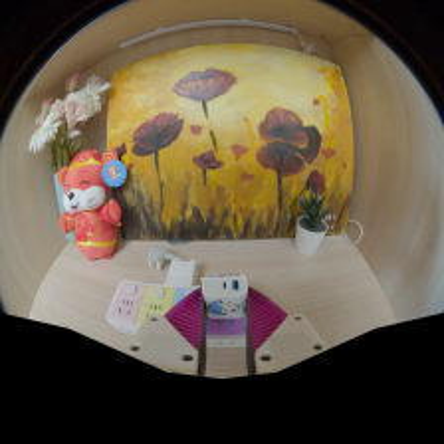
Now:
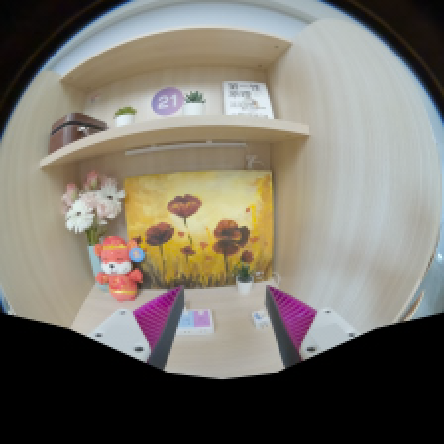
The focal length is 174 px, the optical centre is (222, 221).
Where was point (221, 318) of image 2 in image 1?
hidden
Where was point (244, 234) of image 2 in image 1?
[313, 141]
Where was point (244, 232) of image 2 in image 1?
[313, 137]
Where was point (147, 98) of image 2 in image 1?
out of view
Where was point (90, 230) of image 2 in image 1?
[55, 148]
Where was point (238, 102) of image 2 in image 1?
out of view
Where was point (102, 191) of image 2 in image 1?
[80, 92]
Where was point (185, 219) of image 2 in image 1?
[204, 103]
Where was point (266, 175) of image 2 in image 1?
[334, 67]
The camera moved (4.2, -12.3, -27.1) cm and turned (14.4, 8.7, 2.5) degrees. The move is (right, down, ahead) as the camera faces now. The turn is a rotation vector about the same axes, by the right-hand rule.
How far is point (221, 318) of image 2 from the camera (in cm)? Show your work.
Match in image 1: hidden, so can't triangulate
Estimated depth ≈ 45.9 cm
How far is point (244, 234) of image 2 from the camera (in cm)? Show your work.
Match in image 1: (313, 141)
Lens distortion: too large to triangulate
Estimated depth ≈ 57.4 cm
